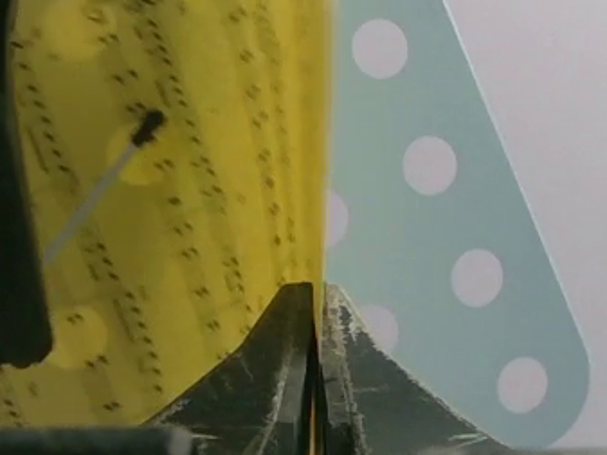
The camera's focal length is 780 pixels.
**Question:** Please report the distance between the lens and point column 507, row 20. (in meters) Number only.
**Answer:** 0.559

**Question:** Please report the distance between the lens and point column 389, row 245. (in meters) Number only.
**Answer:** 0.261

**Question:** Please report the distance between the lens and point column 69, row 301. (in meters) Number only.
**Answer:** 0.243

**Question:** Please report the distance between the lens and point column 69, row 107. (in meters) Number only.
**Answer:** 0.239

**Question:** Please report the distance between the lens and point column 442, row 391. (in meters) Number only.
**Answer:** 0.266

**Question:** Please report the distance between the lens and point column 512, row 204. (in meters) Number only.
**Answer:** 0.270

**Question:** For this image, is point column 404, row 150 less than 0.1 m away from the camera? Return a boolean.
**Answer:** false

